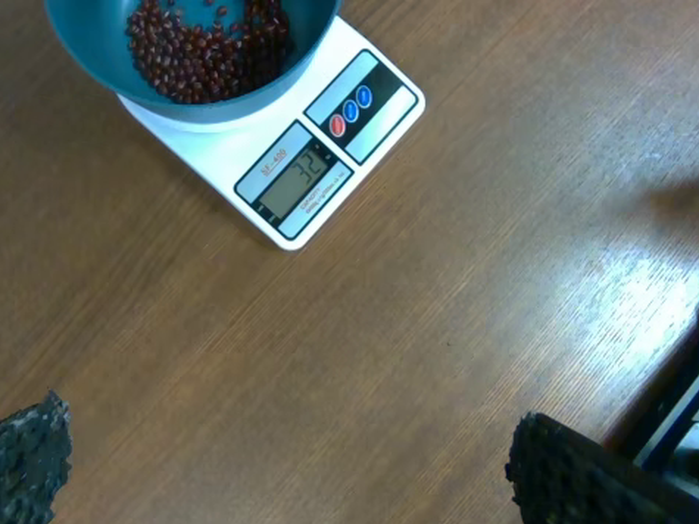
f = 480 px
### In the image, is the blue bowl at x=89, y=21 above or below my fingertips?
above

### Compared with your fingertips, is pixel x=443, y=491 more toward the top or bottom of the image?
bottom

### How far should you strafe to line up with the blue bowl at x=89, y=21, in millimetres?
128 millimetres left

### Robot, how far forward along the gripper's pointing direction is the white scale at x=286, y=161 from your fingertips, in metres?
0.261 metres

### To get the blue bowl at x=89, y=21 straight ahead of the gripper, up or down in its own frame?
up

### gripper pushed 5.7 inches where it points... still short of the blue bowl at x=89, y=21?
yes

